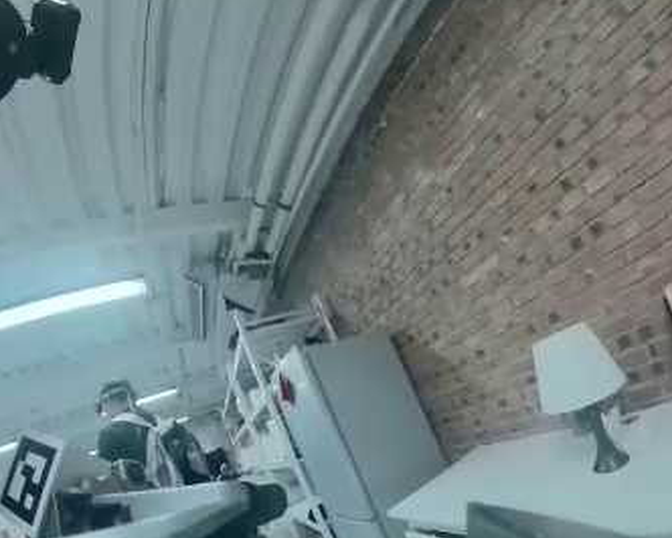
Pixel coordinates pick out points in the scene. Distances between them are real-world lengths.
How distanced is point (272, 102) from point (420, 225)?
115.4 cm

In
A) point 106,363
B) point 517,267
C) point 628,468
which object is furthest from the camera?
point 106,363

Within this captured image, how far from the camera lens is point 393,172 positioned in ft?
4.950

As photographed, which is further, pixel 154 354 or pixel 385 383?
pixel 154 354

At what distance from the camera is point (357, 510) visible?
102.5 centimetres

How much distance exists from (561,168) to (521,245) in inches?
11.43

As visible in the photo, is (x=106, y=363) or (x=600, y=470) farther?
(x=106, y=363)

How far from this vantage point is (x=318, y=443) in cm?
122.9

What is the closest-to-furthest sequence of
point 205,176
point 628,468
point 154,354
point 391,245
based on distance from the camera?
point 628,468 → point 391,245 → point 205,176 → point 154,354

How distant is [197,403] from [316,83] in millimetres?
4108

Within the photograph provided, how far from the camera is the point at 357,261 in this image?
1837mm

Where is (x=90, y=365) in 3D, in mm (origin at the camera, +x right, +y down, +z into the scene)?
(-2889, 926, 2925)

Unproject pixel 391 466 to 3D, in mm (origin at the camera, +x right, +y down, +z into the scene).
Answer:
(241, 839, 1113)

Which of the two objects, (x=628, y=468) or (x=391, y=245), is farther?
(x=391, y=245)

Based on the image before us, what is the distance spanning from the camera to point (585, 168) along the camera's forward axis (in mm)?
797

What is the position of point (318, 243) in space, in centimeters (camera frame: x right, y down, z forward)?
(-11.9, -17.7, 218.1)

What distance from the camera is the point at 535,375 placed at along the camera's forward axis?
94.9 centimetres

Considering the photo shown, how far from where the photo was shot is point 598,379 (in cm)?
48.6

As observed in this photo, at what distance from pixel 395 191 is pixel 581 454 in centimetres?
132.0

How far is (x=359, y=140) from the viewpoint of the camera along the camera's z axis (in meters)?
1.708

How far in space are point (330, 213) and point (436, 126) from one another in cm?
90.1

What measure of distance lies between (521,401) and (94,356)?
409.0cm

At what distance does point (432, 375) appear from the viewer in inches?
54.79
